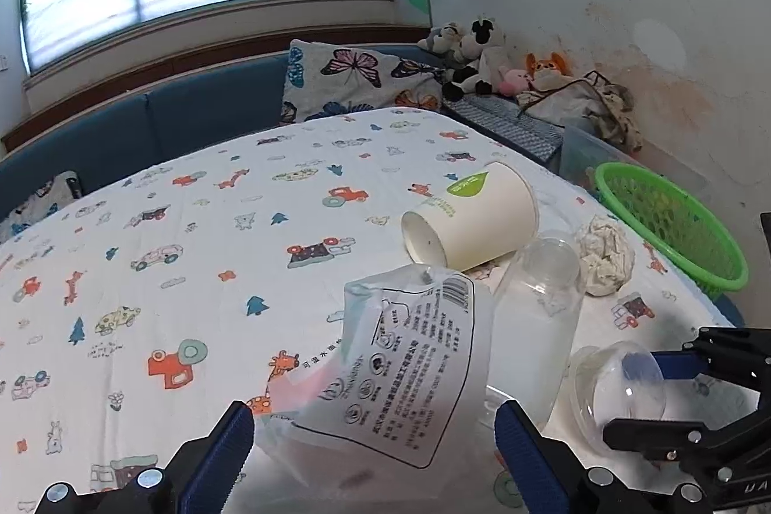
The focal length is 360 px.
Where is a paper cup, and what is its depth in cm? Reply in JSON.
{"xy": [484, 217], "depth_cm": 22.2}
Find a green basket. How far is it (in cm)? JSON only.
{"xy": [662, 212], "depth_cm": 43.8}
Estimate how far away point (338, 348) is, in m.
0.215
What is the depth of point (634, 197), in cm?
45.0
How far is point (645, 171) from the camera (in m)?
0.419
